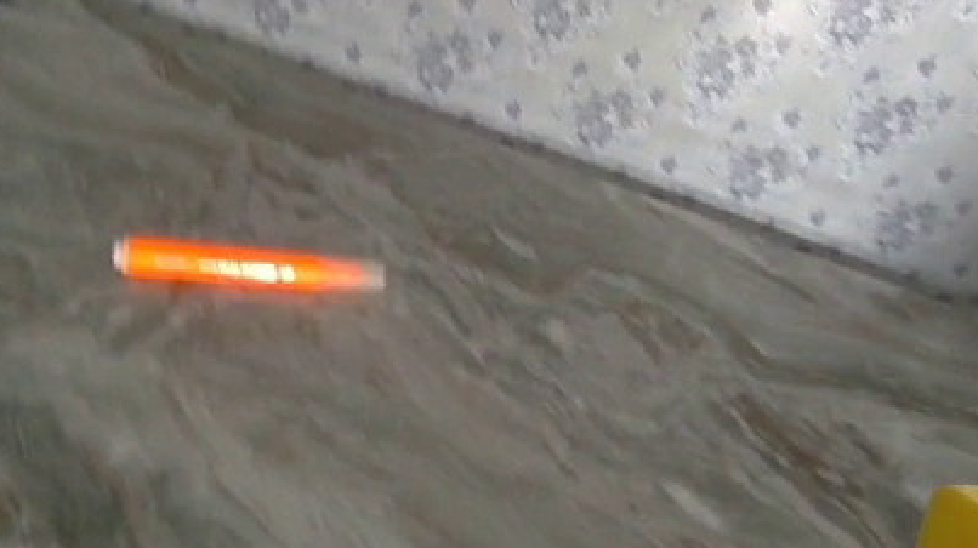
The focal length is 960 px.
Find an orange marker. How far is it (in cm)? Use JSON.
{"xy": [246, 265], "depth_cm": 46.3}
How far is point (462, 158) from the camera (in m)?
0.619
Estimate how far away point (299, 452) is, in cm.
40.4
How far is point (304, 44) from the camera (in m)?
0.647
